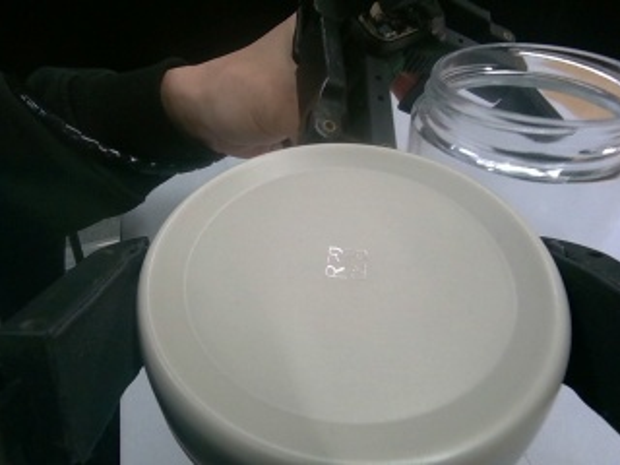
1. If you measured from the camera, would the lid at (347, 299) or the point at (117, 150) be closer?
the lid at (347, 299)
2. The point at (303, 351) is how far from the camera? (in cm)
The depth is 6.8 centimeters.
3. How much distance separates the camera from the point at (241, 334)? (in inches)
About 2.8 inches from the camera.
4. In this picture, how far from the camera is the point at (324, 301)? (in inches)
Roughly 2.9 inches.
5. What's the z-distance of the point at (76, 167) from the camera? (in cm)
Around 24.5 centimeters.
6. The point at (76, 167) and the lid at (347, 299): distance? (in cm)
22.9 centimeters
